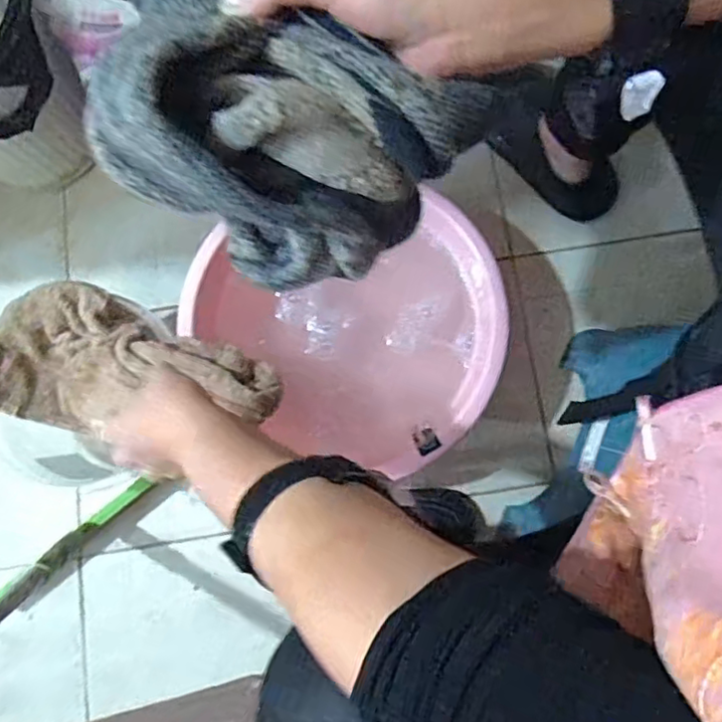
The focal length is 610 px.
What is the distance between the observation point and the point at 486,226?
0.83 m

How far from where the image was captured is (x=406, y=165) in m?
0.29

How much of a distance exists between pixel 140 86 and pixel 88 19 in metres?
0.53

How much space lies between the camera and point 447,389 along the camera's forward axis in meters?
0.74

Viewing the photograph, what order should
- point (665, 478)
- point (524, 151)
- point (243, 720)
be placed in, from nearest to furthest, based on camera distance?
point (665, 478) → point (243, 720) → point (524, 151)

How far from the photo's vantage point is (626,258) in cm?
79.9

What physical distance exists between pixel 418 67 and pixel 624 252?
1.979 ft

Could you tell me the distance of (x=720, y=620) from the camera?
177mm

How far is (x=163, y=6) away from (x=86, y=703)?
0.77 m

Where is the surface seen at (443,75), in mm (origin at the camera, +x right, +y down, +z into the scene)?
(41, -143, 297)

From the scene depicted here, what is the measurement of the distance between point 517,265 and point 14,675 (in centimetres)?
80.3

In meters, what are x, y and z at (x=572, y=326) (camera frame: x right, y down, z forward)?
(0.284, -0.047, 0.802)

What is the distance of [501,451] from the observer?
787 mm

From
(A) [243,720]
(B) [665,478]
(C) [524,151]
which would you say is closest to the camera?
(B) [665,478]

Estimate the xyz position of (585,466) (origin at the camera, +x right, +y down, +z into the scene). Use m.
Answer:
(0.216, 0.101, 0.581)

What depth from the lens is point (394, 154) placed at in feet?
0.93

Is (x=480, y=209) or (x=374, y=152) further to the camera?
(x=480, y=209)

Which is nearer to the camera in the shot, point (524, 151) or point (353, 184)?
point (353, 184)

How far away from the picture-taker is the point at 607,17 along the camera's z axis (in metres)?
0.27

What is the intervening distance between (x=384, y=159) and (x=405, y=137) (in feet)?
0.05

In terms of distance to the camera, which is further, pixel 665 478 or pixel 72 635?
pixel 72 635

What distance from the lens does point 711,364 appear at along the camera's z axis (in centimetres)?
37.4

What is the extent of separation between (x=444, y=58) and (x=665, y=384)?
0.928 feet
